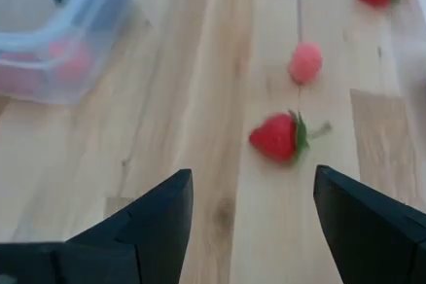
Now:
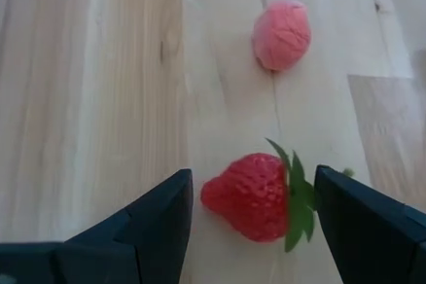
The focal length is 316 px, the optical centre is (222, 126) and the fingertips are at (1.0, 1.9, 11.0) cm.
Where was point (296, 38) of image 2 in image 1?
[312, 61]
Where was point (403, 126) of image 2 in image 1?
[387, 125]
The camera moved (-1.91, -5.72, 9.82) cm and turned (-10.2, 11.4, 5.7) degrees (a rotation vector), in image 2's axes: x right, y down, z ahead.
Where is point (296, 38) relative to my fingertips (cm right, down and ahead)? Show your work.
In image 1: (312, 61)
Lens distortion: small
Corrected for the turn = (312, 61) rotated by (10.2, -11.4, -5.7) degrees = (240, -3)
Disparity in x = 240 − 296 = -56 px
Pixels from centre = 240 − 222 = 18 px
Depth = (focal length × move right − pixels from centre × move ahead) ÷ disparity = (316 × (-1.91) − 18 × 9.82) ÷ (-56) = (-603.56 − 176.76) ÷ (-56) = -780.32 ÷ (-56) = 13.9 cm
Right of the camera = (x − centre x) × depth ÷ focal length = (296 − 222) × 13.9 ÷ 316 = 3.3 cm
Down from the camera = (y − centre y) × depth ÷ focal length = (38 − 126) × 13.9 ÷ 316 = -3.9 cm
From the fingertips = (right, down, depth) − fingertips = (3.3, -3.9, 13.9) − (1.0, 1.9, 11.0) = (2.3, -5.8, 2.9) cm
Between the fingers? no
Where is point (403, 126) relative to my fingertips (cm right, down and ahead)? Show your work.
In image 1: (387, 125)
Lens distortion: small
Corrected for the turn = (387, 125) rotated by (10.2, -11.4, -5.7) degrees = (312, 58)
Disparity in x = 312 − 403 = -91 px
Pixels from centre = 312 − 222 = 90 px
Depth = (focal length × move right − pixels from centre × move ahead) ÷ disparity = (316 × (-1.91) − 90 × 9.82) ÷ (-91) = (-603.56 − 883.8) ÷ (-91) = -1487.36 ÷ (-91) = 16.3 cm
Right of the camera = (x − centre x) × depth ÷ focal length = (403 − 222) × 16.3 ÷ 316 = 9.3 cm
Down from the camera = (y − centre y) × depth ÷ focal length = (126 − 126) × 16.3 ÷ 316 = 0.0 cm
From the fingertips = (right, down, depth) − fingertips = (9.3, 0.0, 16.3) − (1.0, 1.9, 11.0) = (8.3, -1.9, 5.3) cm
Between the fingers? no
